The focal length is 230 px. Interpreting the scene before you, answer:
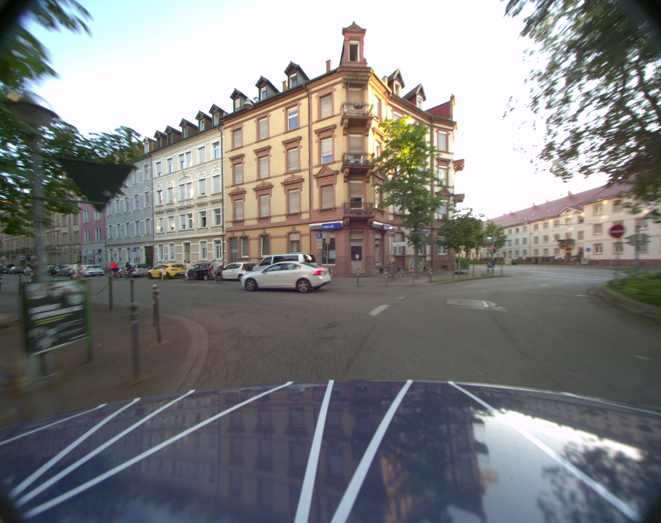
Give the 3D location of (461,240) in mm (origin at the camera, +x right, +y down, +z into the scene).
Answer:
(10580, -1878, 18945)

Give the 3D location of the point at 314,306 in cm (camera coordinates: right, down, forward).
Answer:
(-59, 146, 803)

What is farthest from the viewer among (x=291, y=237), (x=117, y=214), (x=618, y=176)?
(x=117, y=214)

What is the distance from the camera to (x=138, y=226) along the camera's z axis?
32.1 m

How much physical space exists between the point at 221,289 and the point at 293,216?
9.24m

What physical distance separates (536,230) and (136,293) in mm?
73606

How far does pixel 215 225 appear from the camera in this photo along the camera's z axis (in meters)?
25.0

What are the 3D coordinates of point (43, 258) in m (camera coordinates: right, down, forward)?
(-62.06, -1.24, 50.02)

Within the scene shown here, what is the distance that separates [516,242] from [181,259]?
7583 cm

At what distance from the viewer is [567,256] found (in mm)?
41095

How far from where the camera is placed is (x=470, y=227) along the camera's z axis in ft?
60.3

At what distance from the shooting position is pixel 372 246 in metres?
18.3

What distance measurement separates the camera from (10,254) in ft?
197

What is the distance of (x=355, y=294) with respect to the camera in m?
10.9

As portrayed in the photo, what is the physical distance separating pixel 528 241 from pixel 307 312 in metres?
71.2

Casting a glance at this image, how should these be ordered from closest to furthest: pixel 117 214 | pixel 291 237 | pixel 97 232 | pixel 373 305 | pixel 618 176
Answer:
pixel 373 305 → pixel 618 176 → pixel 291 237 → pixel 117 214 → pixel 97 232

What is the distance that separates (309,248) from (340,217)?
3.78 meters

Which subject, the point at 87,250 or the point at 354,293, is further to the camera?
the point at 87,250

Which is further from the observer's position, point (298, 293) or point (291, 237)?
point (291, 237)

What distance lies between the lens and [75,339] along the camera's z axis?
333cm

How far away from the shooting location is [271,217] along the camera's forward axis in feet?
69.8

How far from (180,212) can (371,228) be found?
23.2 m

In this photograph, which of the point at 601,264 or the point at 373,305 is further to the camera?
the point at 601,264
